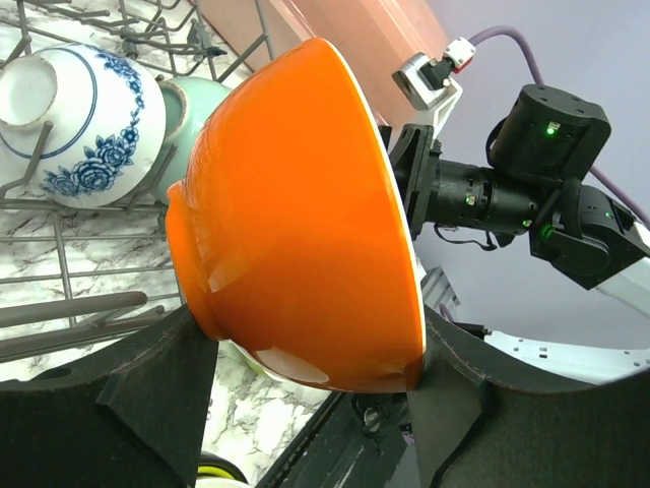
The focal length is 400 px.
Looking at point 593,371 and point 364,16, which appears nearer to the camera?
point 593,371

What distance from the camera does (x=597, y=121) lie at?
284 millimetres

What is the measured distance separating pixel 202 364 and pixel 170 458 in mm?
28

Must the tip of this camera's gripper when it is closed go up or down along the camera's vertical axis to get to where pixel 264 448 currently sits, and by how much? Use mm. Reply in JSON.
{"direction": "down", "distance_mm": 182}

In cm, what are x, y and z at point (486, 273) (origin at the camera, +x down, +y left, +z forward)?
(4.9, -31.2, 78.3)

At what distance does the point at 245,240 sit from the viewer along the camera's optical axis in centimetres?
9.4

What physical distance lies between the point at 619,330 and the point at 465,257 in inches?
11.50

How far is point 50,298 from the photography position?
306 millimetres

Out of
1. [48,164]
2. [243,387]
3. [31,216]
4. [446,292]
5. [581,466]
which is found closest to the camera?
[581,466]

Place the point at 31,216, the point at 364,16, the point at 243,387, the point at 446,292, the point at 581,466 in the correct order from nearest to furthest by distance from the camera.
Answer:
the point at 581,466
the point at 31,216
the point at 243,387
the point at 364,16
the point at 446,292

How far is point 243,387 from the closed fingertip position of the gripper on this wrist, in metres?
0.294

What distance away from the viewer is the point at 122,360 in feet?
0.271

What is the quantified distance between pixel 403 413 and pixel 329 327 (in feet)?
1.745

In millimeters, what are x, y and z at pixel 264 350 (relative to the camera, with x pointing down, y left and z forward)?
(27, 17, 107)

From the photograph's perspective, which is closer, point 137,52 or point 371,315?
point 371,315

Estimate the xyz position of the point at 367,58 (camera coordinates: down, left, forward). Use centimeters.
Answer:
(-25.2, -5.1, 52.4)

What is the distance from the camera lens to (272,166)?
0.090 meters

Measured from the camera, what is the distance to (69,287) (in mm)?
314

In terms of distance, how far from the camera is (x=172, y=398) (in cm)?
9.7

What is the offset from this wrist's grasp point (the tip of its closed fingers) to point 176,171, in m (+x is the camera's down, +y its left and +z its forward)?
(-0.080, 0.113, 0.162)

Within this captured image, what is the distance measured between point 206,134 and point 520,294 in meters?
0.782

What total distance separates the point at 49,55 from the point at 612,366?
1.885ft

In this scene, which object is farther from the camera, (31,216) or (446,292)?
(446,292)

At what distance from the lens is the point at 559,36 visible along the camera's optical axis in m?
0.588

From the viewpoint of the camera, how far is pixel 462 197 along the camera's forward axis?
331mm

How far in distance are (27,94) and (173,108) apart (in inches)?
3.46

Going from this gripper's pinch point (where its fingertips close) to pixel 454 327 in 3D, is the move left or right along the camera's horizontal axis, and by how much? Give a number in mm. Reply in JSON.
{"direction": "right", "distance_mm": 40}
